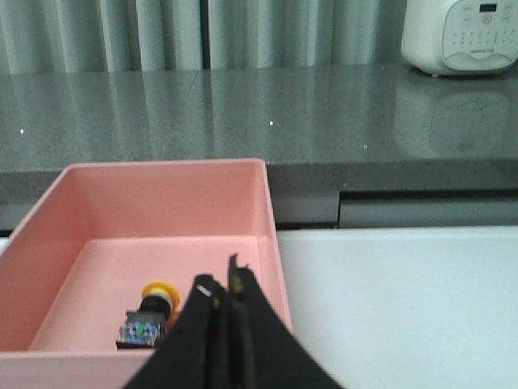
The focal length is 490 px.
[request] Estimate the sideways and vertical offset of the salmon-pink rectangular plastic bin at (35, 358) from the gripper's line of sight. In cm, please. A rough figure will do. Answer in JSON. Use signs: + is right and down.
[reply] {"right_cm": -12, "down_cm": 14}
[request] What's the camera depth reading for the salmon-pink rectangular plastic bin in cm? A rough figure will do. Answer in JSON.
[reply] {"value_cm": 31}
